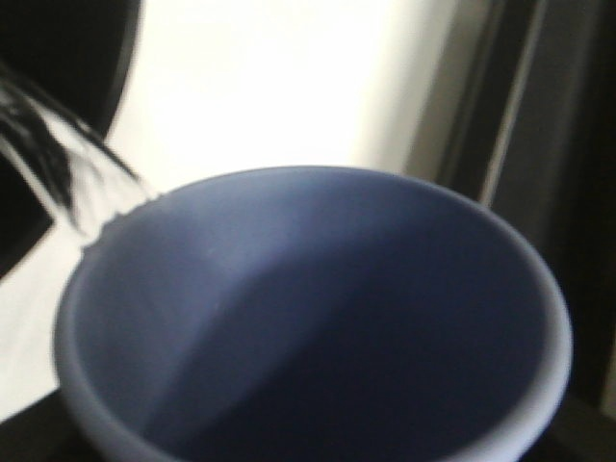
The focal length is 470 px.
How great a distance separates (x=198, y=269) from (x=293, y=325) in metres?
0.035

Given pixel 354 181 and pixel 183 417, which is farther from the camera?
pixel 354 181

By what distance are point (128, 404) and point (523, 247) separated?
0.260 feet

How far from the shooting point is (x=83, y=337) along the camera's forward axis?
2.93 inches

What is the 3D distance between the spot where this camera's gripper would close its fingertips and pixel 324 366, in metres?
0.019

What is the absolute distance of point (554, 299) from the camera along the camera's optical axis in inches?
3.37

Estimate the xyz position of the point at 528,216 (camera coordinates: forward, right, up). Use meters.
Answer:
(0.313, 0.143, 0.003)

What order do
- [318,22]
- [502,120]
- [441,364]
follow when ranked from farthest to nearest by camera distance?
[318,22] → [502,120] → [441,364]

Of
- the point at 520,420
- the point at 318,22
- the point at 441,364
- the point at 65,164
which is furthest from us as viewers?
the point at 318,22

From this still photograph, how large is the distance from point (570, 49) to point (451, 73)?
8.4 cm

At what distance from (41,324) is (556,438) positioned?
0.372 metres

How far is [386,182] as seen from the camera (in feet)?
0.385

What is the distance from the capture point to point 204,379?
8.3 cm

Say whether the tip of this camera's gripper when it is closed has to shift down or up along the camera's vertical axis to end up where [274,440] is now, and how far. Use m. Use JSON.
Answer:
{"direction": "down", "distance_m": 0.028}

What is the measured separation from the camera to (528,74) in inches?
12.56

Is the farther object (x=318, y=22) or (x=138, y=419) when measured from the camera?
(x=318, y=22)

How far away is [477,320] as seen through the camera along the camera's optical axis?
100mm

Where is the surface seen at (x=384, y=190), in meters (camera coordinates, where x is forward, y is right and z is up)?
(0.118, 0.018, 0.008)

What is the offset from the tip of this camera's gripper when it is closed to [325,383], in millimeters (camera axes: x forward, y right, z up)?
(17, 3, -14)

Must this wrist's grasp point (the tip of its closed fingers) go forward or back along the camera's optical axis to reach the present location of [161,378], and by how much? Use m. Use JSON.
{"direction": "back", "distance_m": 0.022}

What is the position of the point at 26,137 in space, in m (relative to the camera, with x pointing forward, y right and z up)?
(0.169, -0.101, 0.030)

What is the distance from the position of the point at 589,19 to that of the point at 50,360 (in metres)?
0.457

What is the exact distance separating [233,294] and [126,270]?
3.2cm

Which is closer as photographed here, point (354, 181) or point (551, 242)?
point (354, 181)

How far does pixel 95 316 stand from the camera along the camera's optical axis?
0.081 meters

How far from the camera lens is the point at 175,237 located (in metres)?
0.105

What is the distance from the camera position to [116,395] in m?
0.078
